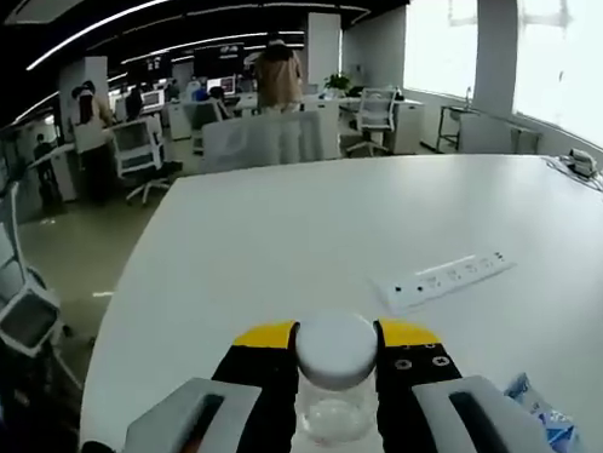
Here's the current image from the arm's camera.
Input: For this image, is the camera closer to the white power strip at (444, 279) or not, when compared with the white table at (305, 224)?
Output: yes
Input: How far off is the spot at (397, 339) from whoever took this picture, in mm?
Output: 87
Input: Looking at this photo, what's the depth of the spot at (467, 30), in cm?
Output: 200.8
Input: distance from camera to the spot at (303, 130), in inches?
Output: 34.6
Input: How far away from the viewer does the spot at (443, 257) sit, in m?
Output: 0.389
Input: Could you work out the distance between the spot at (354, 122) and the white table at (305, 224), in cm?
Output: 295.1
